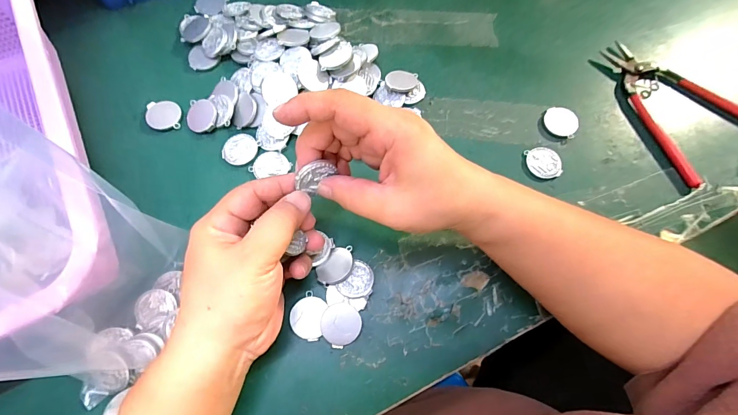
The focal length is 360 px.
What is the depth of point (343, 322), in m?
0.257
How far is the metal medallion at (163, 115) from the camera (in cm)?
32.2
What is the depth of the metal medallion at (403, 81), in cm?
33.2
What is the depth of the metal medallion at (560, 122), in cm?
32.7
